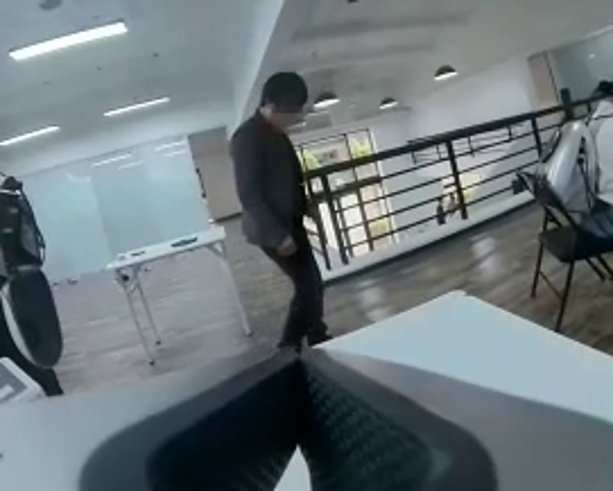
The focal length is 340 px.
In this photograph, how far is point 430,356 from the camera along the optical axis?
1.717ft

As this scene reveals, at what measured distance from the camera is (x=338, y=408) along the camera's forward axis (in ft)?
0.298

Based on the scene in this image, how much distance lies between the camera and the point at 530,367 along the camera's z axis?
1.341 feet

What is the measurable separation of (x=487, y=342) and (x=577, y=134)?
125.2 centimetres

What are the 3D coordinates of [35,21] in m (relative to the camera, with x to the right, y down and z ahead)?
(-2.502, -1.891, 2.166)

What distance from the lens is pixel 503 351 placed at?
0.462 m

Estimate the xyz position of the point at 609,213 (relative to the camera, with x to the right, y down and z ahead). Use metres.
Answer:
(1.249, -0.073, 1.143)

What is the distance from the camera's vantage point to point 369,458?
0.079 metres

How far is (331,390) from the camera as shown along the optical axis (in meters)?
0.094

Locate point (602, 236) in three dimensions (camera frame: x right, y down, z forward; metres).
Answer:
(1.212, 0.018, 1.158)

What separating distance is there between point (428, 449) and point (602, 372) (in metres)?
0.448

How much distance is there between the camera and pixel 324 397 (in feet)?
0.320

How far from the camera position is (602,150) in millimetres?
1094

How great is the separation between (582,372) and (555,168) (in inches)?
48.55

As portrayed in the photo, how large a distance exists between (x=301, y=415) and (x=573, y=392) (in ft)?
1.331

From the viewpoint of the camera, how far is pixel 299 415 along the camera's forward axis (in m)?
0.109
